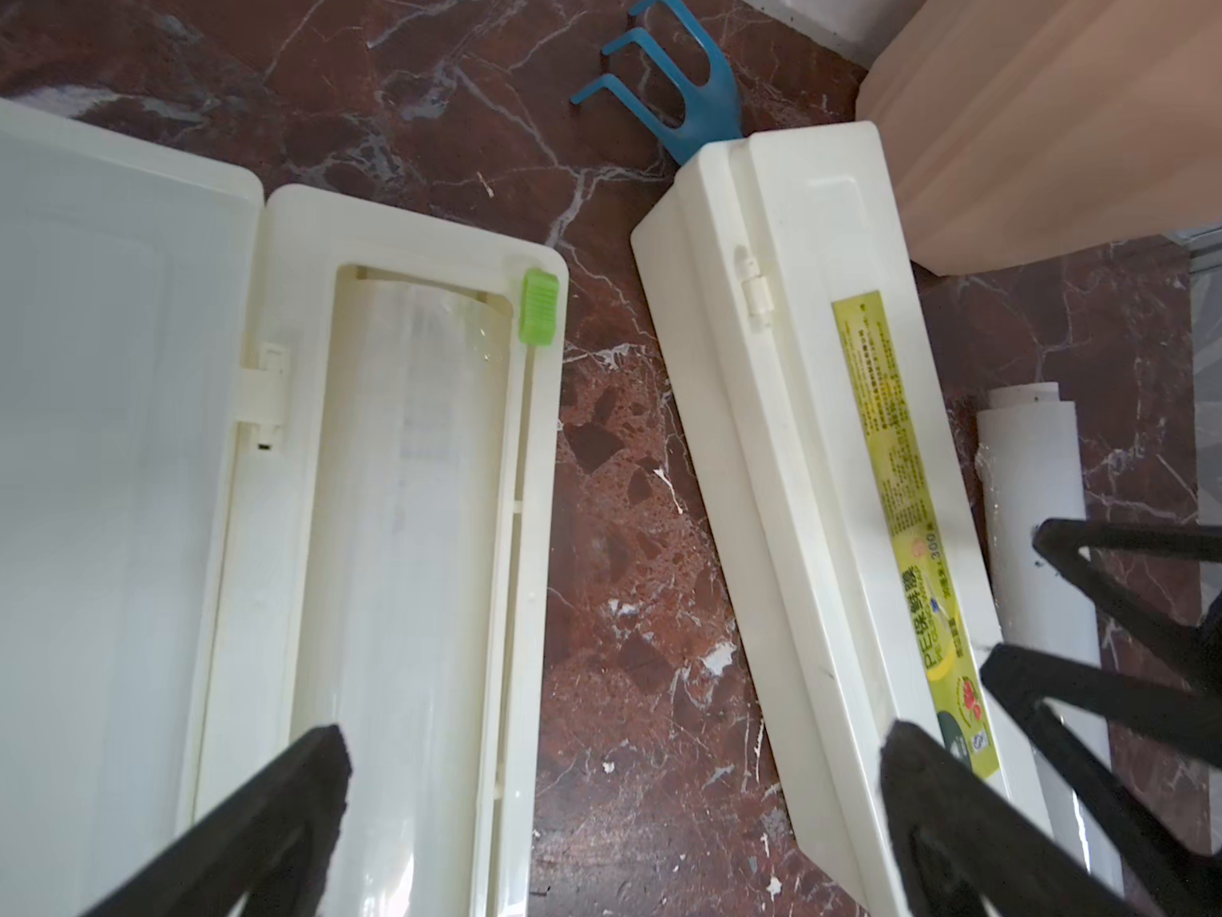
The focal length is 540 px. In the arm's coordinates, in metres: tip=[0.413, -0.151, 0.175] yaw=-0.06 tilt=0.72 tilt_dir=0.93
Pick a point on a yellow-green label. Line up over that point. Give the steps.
Yellow-green label: at (945, 653)
Where the gripper would land: (497, 648)
Gap right in the picture ≈ 0.195 m
Gap up in the picture ≈ -0.019 m
Picture right, in the arm's axes = (cos(yaw), sin(yaw)) = (cos(-0.06), sin(-0.06)) = (0.998, -0.060)
Picture up, in the arm's axes = (-sin(yaw), cos(yaw)) = (0.060, 0.998)
Move = gap right × picture right + gap up × picture up = 0.195 × (0.998, -0.060) + (-0.019) × (0.060, 0.998) = (0.193, -0.031) m
New position = tip + move = (0.413, -0.151) + (0.193, -0.031) = (0.606, -0.182) m
Distance to move = √(0.193² + (-0.031)²) = 0.195 m
Lined up before moving (within 0.02 m)? 0.195 ≥ 0.02, so no
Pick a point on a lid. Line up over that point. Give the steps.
Lid: at (50, 247)
Where the gripper would land: (497, 648)
Gap right in the picture ≈ -0.112 m
Gap up in the picture ≈ 0.099 m
Picture right, in the arm's axes = (cos(yaw), sin(yaw)) = (cos(-0.06), sin(-0.06)) = (0.998, -0.060)
Picture up, in the arm's axes = (-sin(yaw), cos(yaw)) = (0.060, 0.998)
Move = gap right × picture right + gap up × picture up = -0.112 × (0.998, -0.060) + 0.099 × (0.060, 0.998) = (-0.106, 0.106) m
New position = tip + move = (0.413, -0.151) + (-0.106, 0.106) = (0.307, -0.045) m
Distance to move = √((-0.106)² + 0.106²) = 0.150 m
Lined up before moving (within 0.02 m)? 0.150 ≥ 0.02, so no
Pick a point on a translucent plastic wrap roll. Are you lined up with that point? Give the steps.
Translucent plastic wrap roll: at (1030, 446)
Where the gripper would land: (497, 648)
Gap right in the picture ≈ 0.356 m
Gap up in the picture ≈ 0.078 m
Picture right, in the arm's axes = (cos(yaw), sin(yaw)) = (cos(-0.06), sin(-0.06)) = (0.998, -0.060)
Picture up, in the arm's axes = (-sin(yaw), cos(yaw)) = (0.060, 0.998)
Move = gap right × picture right + gap up × picture up = 0.356 × (0.998, -0.060) + 0.078 × (0.060, 0.998) = (0.360, 0.056) m
New position = tip + move = (0.413, -0.151) + (0.360, 0.056) = (0.773, -0.095) m
Distance to move = √(0.360² + 0.056²) = 0.364 m
Lined up (within 0.02 m)? 0.364 ≥ 0.02, so no
